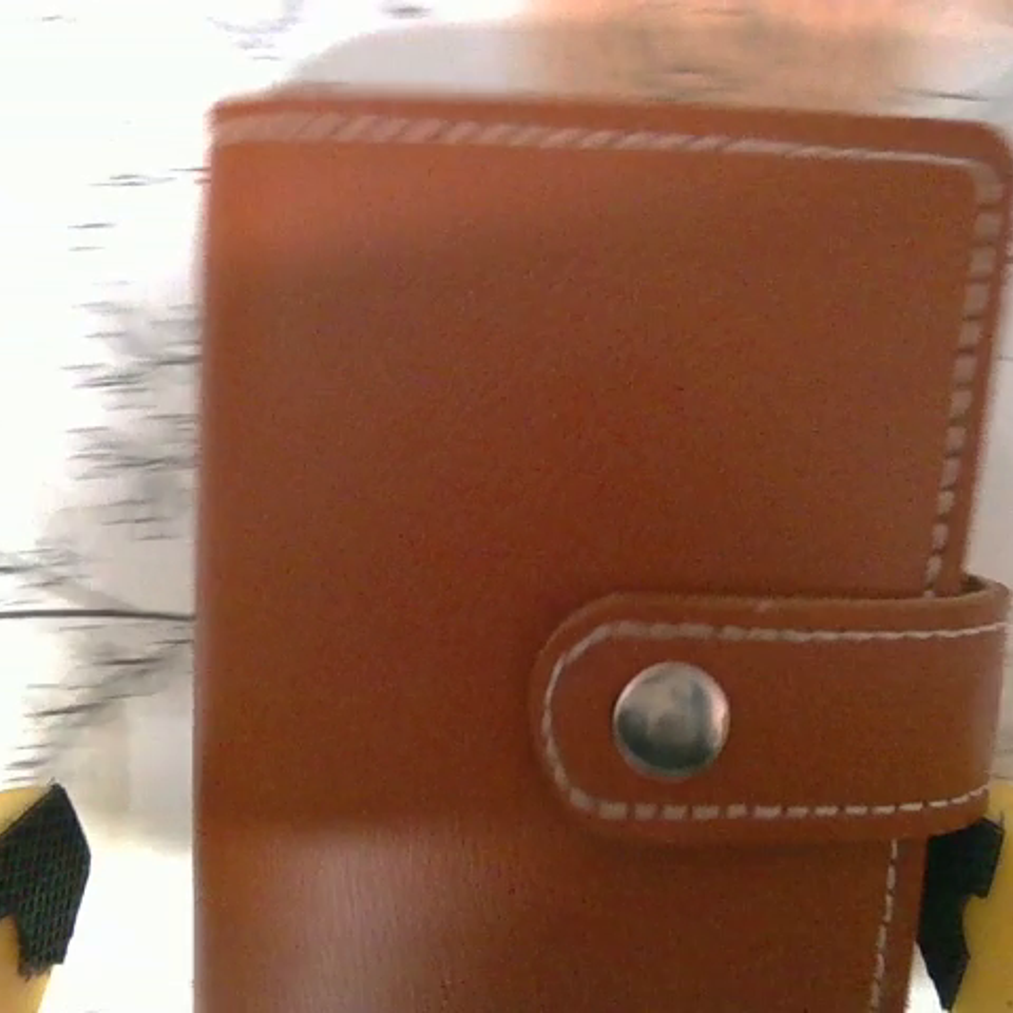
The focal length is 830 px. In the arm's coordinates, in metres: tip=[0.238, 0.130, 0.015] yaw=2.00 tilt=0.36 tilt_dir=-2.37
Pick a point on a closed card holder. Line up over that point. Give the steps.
Closed card holder: at (579, 486)
Going straight down, the gripper lands at: (489, 819)
Error right in the picture ≈ 0.010 m
Error up in the picture ≈ 0.039 m
Picture right, in the arm's axes = (cos(yaw), sin(yaw)) = (cos(2.00), sin(2.00)) = (-0.416, 0.909)
Picture up, in the arm's axes = (-sin(yaw), cos(yaw)) = (-0.909, -0.416)
Move = error right · picture right + error up · picture up = 0.010 · (-0.416, 0.909) + 0.039 · (-0.909, -0.416) = (-0.040, -0.007) m
Target = tip + move = (0.238, 0.130) + (-0.040, -0.007) = (0.198, 0.123) m
Length of the move = √((-0.040)² + (-0.007)²) = 0.041 m
Already lined up (within 0.02 m)? 0.041 ≥ 0.02, so no
